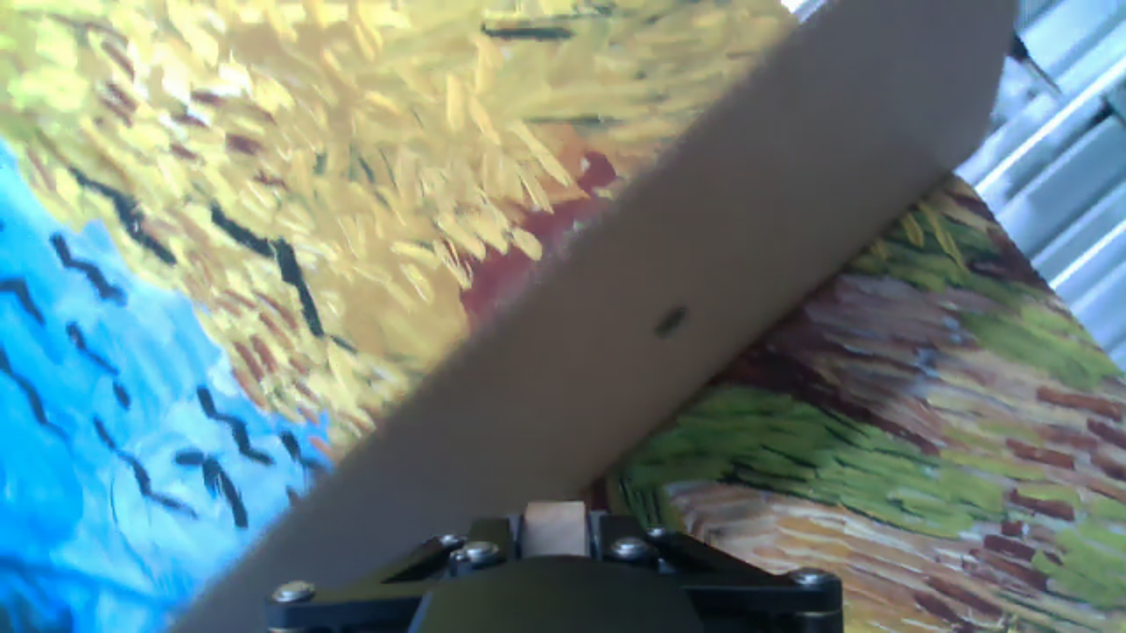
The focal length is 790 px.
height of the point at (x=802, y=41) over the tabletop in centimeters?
About 24.5 centimeters

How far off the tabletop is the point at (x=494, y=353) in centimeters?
About 23.4 centimeters

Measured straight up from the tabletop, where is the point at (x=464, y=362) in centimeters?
About 24.4 centimeters

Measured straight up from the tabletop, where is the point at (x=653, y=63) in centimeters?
About 0.0 centimeters

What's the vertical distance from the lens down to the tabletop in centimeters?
About 53.5 centimeters

